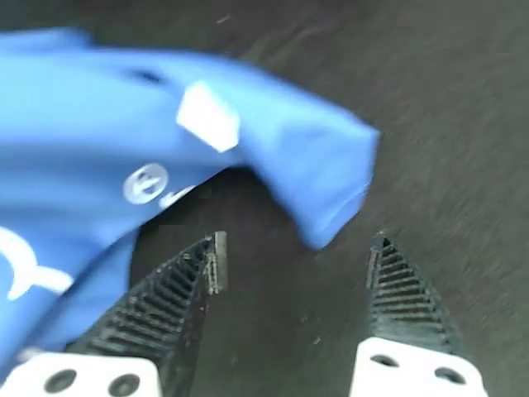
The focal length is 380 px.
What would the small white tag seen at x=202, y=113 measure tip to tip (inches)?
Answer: 1.0 inches
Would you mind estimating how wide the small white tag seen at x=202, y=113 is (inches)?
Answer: 0.7 inches
